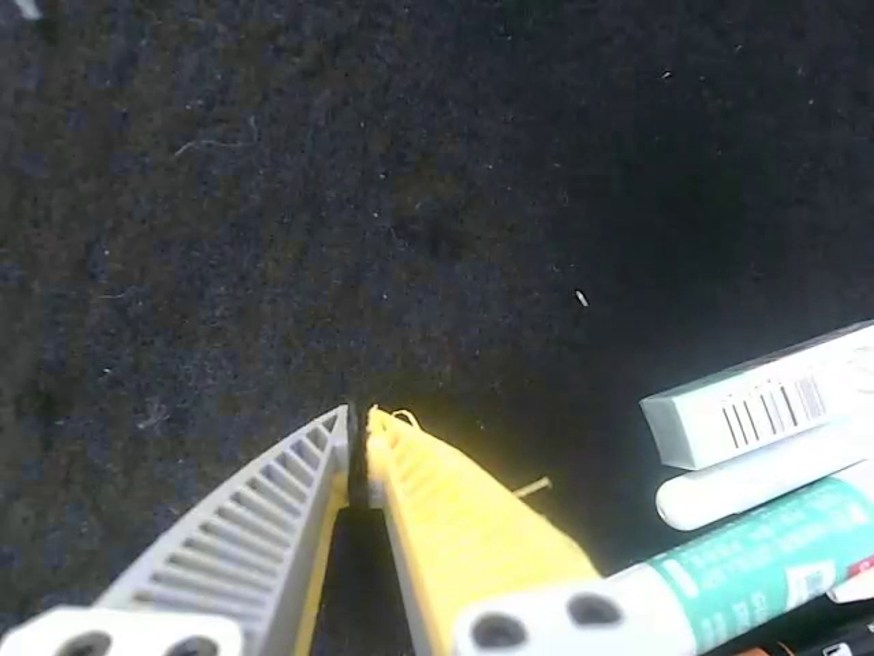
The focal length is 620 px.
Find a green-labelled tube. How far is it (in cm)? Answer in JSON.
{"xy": [764, 561], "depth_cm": 13.8}
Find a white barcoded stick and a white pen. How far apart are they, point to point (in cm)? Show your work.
White barcoded stick: at (764, 403), depth ≈ 14.7 cm
White pen: at (744, 485), depth ≈ 14.9 cm
Difference across the image ≈ 2.0 cm
Depth difference = 14.9 - 14.7 = 0.2 cm
Total distance = √(difference across the image² + depth difference²) = √(2.0² + 0.2²) = 2.0 cm
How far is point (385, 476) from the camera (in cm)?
11.6
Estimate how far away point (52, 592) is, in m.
0.143
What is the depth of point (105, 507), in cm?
14.6
